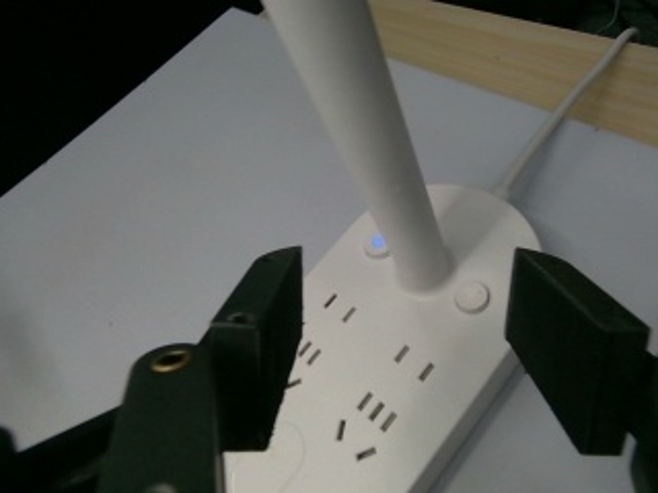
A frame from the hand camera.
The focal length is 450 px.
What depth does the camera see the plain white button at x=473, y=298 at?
The plain white button at x=473, y=298 sits about 179 mm away.
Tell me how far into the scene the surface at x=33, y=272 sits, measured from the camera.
It's roughly 365 mm from the lens.
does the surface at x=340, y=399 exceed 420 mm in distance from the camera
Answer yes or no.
No
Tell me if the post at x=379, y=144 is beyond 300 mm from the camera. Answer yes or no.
No
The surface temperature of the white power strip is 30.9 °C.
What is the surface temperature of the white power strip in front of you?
30.9 °C
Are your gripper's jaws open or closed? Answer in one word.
Open
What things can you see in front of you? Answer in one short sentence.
I can see a white power strip with a post, buttons and a cord, a pale surface, a strip of light wood, and my black gripper jaws.
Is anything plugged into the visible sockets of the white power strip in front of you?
No, nothing is.
